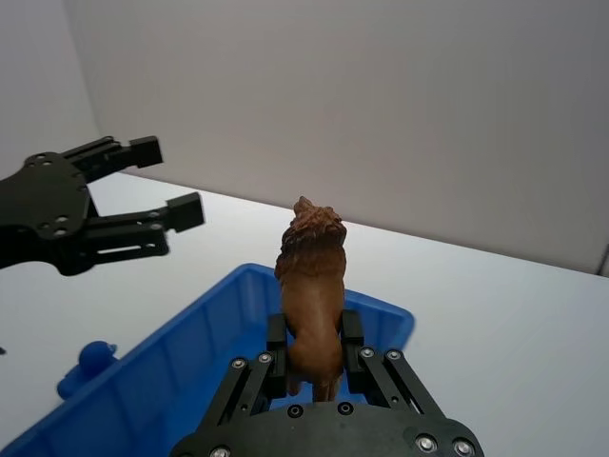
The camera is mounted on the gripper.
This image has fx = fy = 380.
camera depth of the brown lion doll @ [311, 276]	7 inches
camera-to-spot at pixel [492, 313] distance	16 inches
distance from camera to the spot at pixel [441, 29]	18 inches
